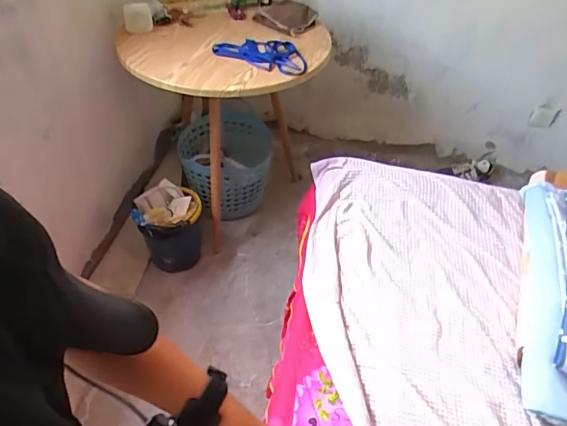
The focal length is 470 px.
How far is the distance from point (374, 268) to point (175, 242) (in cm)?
72.0

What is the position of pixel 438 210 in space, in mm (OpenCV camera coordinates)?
(431, -7, 1306)

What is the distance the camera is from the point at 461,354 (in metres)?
1.04

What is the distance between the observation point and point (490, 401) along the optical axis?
0.97 metres

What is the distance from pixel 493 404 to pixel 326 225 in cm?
57.4

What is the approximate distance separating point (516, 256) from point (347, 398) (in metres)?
0.60

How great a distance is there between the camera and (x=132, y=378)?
17.11 inches

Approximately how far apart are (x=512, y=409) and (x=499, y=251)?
0.42 meters

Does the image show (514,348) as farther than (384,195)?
No

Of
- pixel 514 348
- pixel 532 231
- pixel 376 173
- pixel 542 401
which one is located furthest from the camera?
pixel 376 173

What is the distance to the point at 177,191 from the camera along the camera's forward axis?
1.61 meters

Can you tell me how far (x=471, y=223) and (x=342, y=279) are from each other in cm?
41.1

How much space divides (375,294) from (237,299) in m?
0.66

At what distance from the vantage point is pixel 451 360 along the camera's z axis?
1.03 m

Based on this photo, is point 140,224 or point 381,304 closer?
point 381,304

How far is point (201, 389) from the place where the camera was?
1.449ft

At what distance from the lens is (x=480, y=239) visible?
4.116 ft

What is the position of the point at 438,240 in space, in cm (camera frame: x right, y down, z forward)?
(41.2, 7.4, 124.9)

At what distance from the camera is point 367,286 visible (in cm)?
115.0

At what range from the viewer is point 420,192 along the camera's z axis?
1338 millimetres

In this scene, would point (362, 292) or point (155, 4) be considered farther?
point (155, 4)

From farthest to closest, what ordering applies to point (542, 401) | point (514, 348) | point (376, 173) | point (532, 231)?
1. point (376, 173)
2. point (532, 231)
3. point (514, 348)
4. point (542, 401)

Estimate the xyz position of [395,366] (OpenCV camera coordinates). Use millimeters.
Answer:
(243, 332, 1018)
